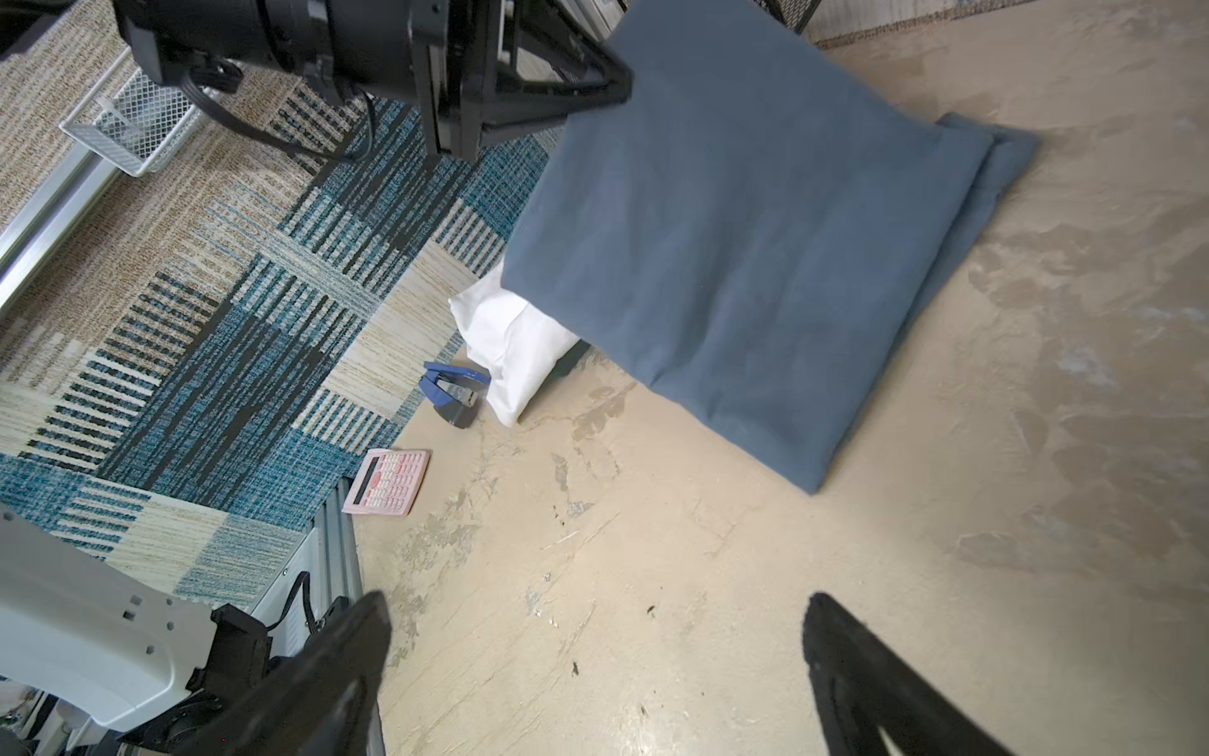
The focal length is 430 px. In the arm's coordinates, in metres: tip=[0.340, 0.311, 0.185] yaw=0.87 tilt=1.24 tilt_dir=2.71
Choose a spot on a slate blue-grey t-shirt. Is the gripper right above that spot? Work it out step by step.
Slate blue-grey t-shirt: at (753, 262)
Going straight down, the gripper lands at: (809, 680)
Offset right in the picture ≈ 0.045 m, ignoring height (the point only appears left of the landing spot because of the viewpoint)
Offset up in the picture ≈ 0.174 m
Picture right, in the arm's axes = (cos(yaw), sin(yaw)) = (cos(0.87), sin(0.87)) = (0.645, 0.764)
Picture up, in the arm's axes = (-sin(yaw), cos(yaw)) = (-0.764, 0.645)
Move = offset right * picture right + offset up * picture up = 0.045 * (0.645, 0.764) + 0.174 * (-0.764, 0.645) = (-0.104, 0.147) m
Goal = tip + move = (0.340, 0.311) + (-0.104, 0.147) = (0.236, 0.458) m
Distance to move = sqrt((-0.104)^2 + 0.147^2) = 0.180 m
Lined up (within 0.02 m)? 0.180 >= 0.02, so no
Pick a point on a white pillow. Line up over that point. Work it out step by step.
White pillow: at (510, 334)
Going straight down, the gripper lands at: (809, 680)
Offset right in the picture ≈ -0.182 m
Offset up in the picture ≈ 0.269 m
Picture right, in the arm's axes = (cos(yaw), sin(yaw)) = (cos(0.87), sin(0.87)) = (0.645, 0.764)
Picture up, in the arm's axes = (-sin(yaw), cos(yaw)) = (-0.764, 0.645)
Move = offset right * picture right + offset up * picture up = -0.182 * (0.645, 0.764) + 0.269 * (-0.764, 0.645) = (-0.323, 0.034) m
Goal = tip + move = (0.340, 0.311) + (-0.323, 0.034) = (0.017, 0.345) m
Distance to move = sqrt((-0.323)^2 + 0.034^2) = 0.325 m
Lined up before the move (within 0.02 m)? 0.325 >= 0.02, so no
